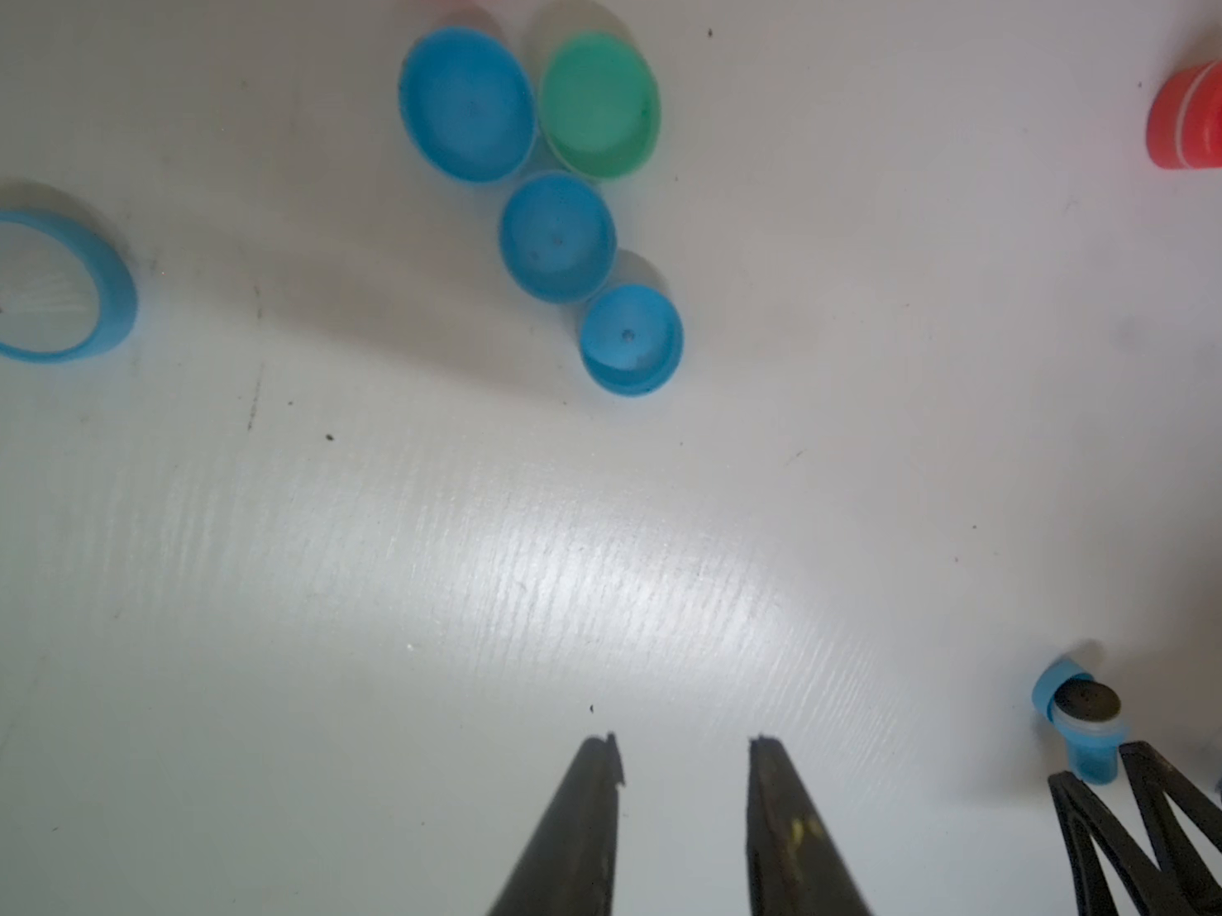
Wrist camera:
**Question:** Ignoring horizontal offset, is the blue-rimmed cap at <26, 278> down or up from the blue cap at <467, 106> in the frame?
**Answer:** down

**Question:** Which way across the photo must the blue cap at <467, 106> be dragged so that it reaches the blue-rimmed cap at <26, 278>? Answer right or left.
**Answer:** left

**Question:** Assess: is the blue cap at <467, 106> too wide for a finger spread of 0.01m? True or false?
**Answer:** true

